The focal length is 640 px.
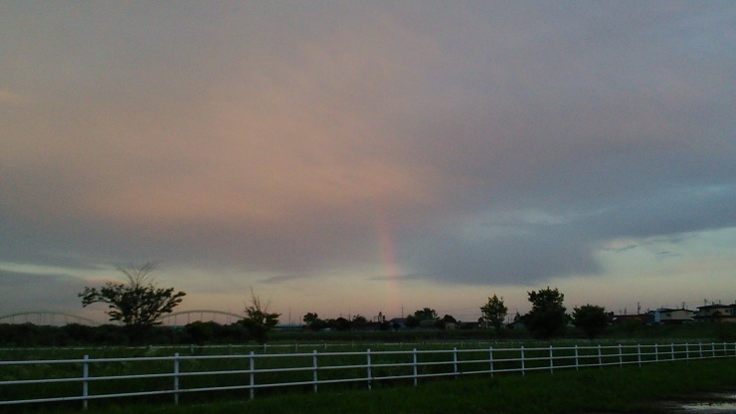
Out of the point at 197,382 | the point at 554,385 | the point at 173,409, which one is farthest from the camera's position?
the point at 554,385

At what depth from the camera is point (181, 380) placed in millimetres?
17359

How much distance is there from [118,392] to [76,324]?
51587 millimetres

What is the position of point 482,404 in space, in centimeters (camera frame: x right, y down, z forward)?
(303, 522, 1692)

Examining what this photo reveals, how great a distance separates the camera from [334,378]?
20844 millimetres

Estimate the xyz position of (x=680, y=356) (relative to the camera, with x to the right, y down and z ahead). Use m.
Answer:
(20.10, 9.62, 41.16)

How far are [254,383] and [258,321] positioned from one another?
3508 cm

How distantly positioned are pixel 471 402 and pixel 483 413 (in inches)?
44.6

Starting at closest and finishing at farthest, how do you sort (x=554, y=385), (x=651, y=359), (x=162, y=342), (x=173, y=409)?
(x=173, y=409) < (x=554, y=385) < (x=651, y=359) < (x=162, y=342)

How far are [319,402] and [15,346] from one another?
31.8 meters

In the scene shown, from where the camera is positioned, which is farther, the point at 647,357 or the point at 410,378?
the point at 647,357

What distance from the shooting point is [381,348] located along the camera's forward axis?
39.2 meters

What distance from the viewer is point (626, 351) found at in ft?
138

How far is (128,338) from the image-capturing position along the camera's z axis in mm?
45031

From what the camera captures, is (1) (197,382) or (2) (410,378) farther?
(2) (410,378)

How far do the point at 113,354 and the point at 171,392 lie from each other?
1022 centimetres

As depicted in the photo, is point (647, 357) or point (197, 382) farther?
point (647, 357)

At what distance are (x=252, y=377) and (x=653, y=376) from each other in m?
16.8

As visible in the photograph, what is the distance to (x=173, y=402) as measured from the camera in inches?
599

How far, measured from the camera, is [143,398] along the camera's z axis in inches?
600

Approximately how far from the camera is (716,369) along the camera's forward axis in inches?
1169

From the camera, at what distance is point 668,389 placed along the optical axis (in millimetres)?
22078

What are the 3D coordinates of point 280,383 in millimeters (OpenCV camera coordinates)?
(-2429, 4927, 17875)
